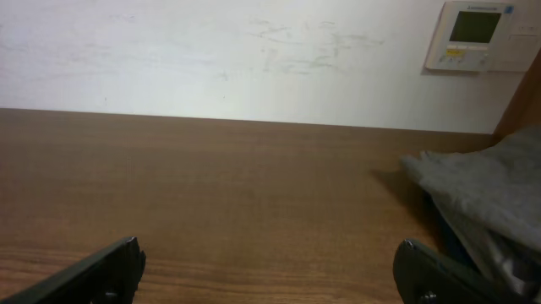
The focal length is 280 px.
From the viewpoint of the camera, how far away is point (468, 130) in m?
0.639

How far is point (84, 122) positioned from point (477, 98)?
2.796ft

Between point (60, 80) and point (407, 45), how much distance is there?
0.735 meters

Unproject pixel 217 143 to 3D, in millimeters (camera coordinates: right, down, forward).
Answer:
(-96, -15, 525)

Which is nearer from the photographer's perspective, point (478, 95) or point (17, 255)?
point (17, 255)

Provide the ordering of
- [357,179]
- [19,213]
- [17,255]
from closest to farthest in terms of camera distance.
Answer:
[17,255] < [19,213] < [357,179]

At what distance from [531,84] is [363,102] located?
33.6cm

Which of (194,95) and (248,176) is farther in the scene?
(194,95)

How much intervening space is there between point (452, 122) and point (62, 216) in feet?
2.491

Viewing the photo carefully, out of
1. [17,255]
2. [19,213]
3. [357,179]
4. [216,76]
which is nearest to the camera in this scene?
[17,255]

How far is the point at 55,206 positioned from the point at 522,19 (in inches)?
33.08

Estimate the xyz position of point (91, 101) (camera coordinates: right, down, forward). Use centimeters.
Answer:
(-39.6, -11.1, 61.1)

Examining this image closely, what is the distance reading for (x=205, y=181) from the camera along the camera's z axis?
0.417m

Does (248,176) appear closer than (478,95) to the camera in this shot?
Yes

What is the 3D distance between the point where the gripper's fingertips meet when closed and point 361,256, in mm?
253

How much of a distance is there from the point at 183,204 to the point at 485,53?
0.641 metres

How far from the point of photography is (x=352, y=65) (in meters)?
0.569

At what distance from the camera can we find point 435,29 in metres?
0.532

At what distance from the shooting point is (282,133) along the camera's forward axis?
1.898 ft

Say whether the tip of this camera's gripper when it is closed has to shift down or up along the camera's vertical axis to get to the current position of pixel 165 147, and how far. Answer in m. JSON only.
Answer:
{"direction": "up", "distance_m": 0.041}

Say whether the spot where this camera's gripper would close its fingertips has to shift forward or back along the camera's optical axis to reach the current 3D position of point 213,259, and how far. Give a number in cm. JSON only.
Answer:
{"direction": "forward", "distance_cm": 19.9}

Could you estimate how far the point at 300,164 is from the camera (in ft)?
1.553

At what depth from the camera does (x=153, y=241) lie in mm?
310

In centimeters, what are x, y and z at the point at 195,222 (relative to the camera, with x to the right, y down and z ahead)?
(-9.0, 8.9, 34.0)

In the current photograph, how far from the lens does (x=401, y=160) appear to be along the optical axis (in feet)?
1.310

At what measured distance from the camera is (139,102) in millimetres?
612

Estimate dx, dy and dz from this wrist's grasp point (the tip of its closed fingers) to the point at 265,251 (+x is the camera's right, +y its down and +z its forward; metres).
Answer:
(-0.002, 0.078, 0.212)
